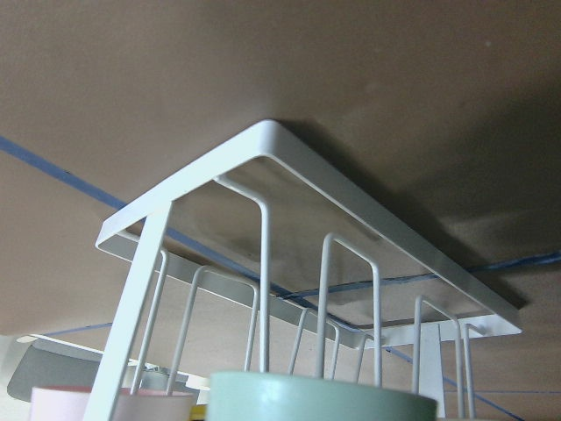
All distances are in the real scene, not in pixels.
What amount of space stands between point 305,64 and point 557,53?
65 millimetres

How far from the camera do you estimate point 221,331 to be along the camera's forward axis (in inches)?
15.51

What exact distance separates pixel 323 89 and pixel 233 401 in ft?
0.292

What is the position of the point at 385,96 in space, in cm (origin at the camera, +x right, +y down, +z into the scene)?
(3.1, -3.5, 12.2)

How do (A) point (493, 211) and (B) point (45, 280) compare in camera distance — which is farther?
(B) point (45, 280)

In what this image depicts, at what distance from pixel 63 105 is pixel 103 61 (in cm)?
3.0

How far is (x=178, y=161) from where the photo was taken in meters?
0.162

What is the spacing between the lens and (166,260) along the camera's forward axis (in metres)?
0.223

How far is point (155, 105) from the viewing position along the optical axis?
0.445 feet

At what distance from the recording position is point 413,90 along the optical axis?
0.390 feet

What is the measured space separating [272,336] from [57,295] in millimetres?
192

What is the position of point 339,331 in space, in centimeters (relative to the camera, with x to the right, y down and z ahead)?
(4.7, 9.5, 32.7)

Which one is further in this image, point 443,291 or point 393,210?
point 443,291

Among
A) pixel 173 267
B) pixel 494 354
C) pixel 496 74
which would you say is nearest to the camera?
pixel 496 74

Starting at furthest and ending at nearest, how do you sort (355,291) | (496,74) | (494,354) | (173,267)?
(494,354) > (355,291) > (173,267) > (496,74)

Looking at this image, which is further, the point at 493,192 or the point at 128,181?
the point at 128,181

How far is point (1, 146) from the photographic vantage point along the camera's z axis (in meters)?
0.165

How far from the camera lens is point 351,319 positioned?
32.1 cm

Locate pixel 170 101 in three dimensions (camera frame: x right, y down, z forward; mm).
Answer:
(-36, -36, 133)

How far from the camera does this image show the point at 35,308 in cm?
39.1

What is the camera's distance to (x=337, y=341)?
326 millimetres

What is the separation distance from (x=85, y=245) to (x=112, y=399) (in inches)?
5.48

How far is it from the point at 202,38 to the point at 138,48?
0.020 metres
